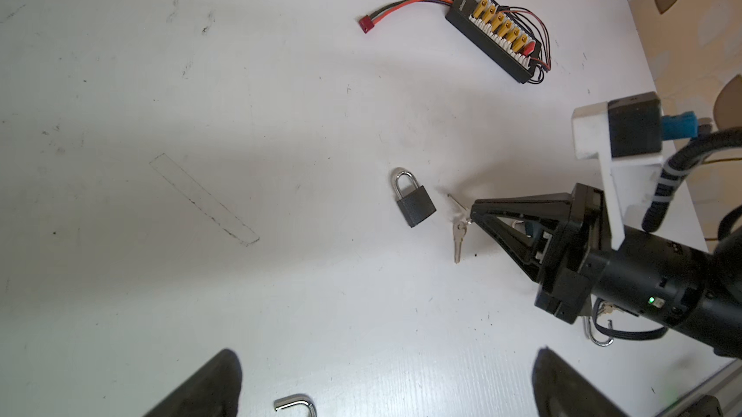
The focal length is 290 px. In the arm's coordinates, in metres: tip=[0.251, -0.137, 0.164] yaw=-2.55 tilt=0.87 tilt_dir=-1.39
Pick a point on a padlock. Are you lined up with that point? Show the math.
Padlock: pixel (416, 206)
Where the gripper would land if lowered straight down: (300, 329)
Gap right in the image ≈ 0.099 m
Gap up in the image ≈ 0.100 m
Image right, in the arm's axes = (cos(yaw), sin(yaw)) = (cos(-2.55), sin(-2.55)) = (-0.830, -0.558)
Image up, in the arm's axes = (-sin(yaw), cos(yaw)) = (0.558, -0.830)
Move = gap right × image right + gap up × image up = 0.099 × (-0.830, -0.558) + 0.100 × (0.558, -0.830) = (-0.026, -0.138) m
Target = tip + move = (0.251, -0.137) + (-0.026, -0.138) = (0.225, -0.275) m
Length of the move = √((-0.026)² + (-0.138)²) = 0.140 m
Lined up (within 0.02 m)? 0.140 ≥ 0.02, so no
